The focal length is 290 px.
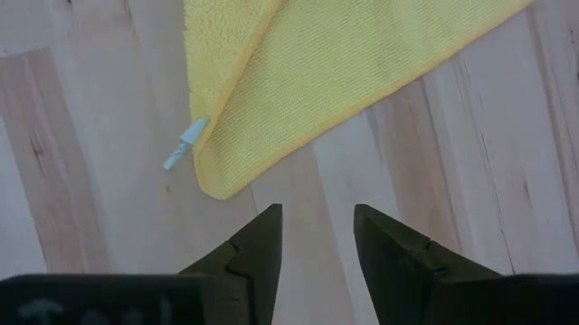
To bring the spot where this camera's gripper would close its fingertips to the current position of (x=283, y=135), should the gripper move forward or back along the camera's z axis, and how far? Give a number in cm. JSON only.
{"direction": "forward", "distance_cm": 7.3}

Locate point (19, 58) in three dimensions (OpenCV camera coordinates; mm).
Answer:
(-163, -63, 174)

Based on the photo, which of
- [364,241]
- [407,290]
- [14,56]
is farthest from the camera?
[14,56]

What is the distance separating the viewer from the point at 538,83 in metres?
0.188

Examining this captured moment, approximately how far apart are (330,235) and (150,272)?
4.54 inches

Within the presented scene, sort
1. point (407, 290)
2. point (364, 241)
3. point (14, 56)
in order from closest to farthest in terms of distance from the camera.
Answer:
point (407, 290)
point (364, 241)
point (14, 56)

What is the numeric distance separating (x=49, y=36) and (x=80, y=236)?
0.123 m

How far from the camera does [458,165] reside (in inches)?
7.39

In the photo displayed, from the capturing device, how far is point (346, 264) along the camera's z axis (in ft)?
0.614

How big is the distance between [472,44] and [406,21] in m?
0.046

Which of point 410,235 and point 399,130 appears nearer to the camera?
point 410,235

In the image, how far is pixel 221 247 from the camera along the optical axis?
70 millimetres

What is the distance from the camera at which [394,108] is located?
0.185 metres

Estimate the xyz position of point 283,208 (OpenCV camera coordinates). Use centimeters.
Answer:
(-0.5, 2.8, 18.4)

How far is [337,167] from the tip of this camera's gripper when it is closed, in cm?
7.9

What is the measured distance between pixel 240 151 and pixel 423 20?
0.142 meters

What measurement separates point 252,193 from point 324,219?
0.048 m

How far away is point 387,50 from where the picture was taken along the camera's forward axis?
18.3cm

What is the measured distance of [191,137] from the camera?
0.591 ft

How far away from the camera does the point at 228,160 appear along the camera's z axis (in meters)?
0.182

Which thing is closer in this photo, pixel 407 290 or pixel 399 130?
pixel 407 290

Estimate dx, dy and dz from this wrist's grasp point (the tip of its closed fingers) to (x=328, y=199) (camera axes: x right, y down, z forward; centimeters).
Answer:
(1.3, 0.4, 7.6)

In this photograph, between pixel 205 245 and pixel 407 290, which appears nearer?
pixel 407 290

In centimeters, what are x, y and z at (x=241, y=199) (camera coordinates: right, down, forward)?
(-3.1, 2.2, 18.3)

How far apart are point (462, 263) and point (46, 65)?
23.1 centimetres

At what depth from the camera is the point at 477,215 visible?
18.9cm

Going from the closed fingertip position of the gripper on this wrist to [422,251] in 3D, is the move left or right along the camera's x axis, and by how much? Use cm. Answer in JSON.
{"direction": "right", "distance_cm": 2.0}
